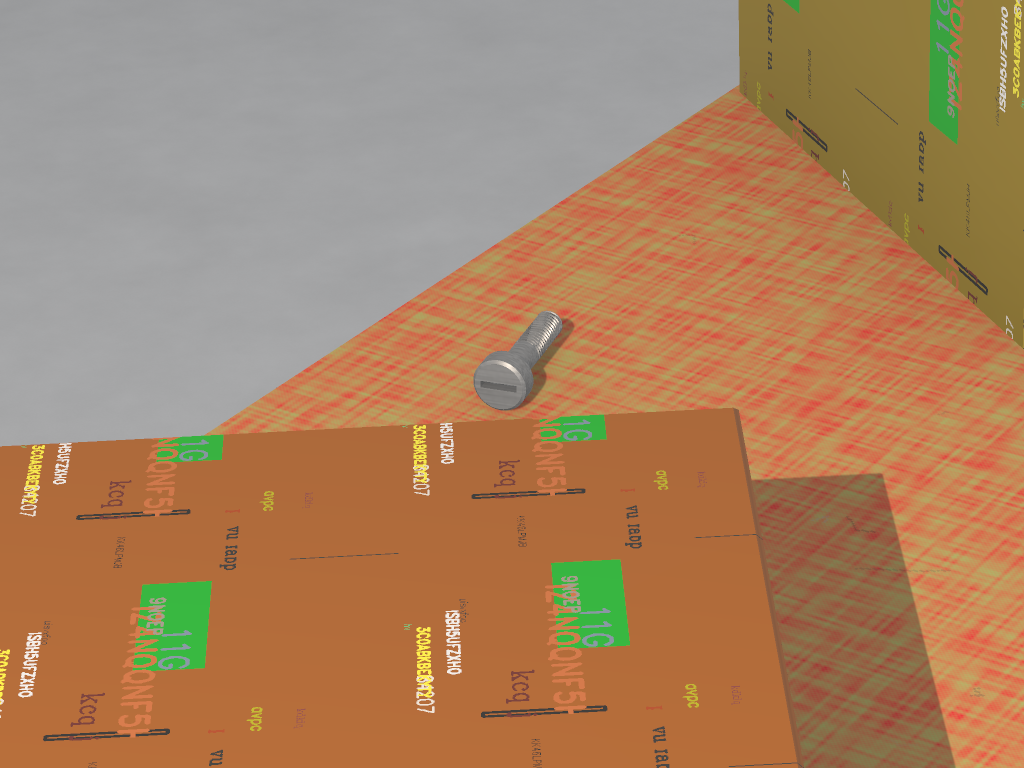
Of pixel <451, 461> and the bolt at pixel <514, 366>, the camera is closer to pixel <451, 461>.
Of pixel <357, 652> and pixel <874, 25>, the camera is closer to pixel <357, 652>.
Of pixel <456, 106> and pixel <141, 417>, the camera is closer to pixel <141, 417>.
Of pixel <907, 521> and pixel <388, 102>, the camera is closer to pixel <907, 521>.
As the crow flies, the bolt at pixel <514, 366> to pixel <456, 106> is 163.2 centimeters.
The distance of pixel <357, 652> from pixel <388, 102> is about 181.7 centimeters.
